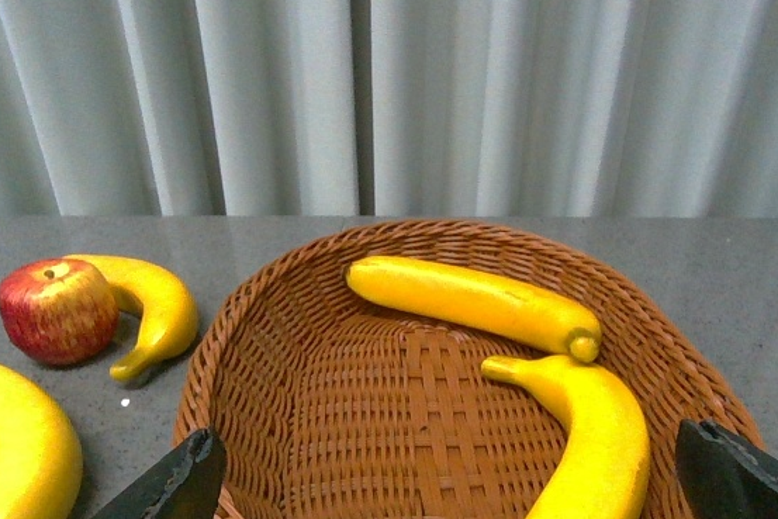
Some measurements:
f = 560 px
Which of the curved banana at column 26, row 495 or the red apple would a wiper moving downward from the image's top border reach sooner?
the red apple
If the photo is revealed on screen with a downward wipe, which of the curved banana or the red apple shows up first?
the red apple
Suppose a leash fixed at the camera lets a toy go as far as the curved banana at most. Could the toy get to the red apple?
no
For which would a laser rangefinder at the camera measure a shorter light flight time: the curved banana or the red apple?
the curved banana
